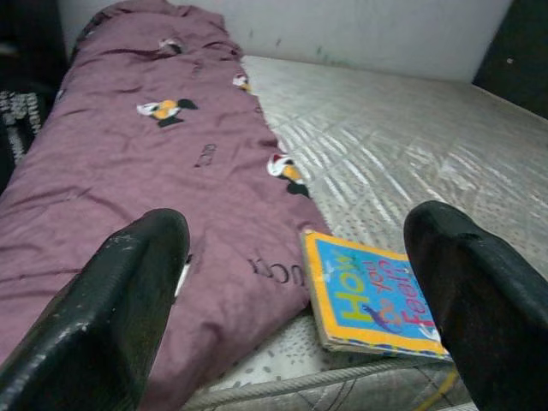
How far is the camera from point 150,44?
1.02 meters

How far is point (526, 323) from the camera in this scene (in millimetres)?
57

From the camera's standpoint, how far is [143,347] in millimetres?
71

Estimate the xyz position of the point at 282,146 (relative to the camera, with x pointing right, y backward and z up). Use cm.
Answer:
(1.5, -76.2, 12.7)

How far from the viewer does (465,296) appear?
73 millimetres

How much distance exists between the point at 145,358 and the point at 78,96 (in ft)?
2.76

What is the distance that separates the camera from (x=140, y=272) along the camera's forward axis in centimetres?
6.8

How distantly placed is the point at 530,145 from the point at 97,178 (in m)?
1.23

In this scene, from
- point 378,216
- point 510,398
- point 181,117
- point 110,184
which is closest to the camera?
point 510,398

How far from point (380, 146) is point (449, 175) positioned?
6.72 inches

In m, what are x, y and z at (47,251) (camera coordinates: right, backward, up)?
(-0.258, -0.393, -0.052)

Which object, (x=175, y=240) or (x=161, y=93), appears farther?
(x=161, y=93)

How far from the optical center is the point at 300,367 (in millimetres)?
351

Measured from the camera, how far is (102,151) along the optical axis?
587 millimetres

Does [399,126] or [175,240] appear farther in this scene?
[399,126]

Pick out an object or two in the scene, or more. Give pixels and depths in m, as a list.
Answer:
- book (376, 300): 0.411 m

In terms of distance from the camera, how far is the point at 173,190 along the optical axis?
524 millimetres

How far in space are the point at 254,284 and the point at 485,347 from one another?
0.28 metres
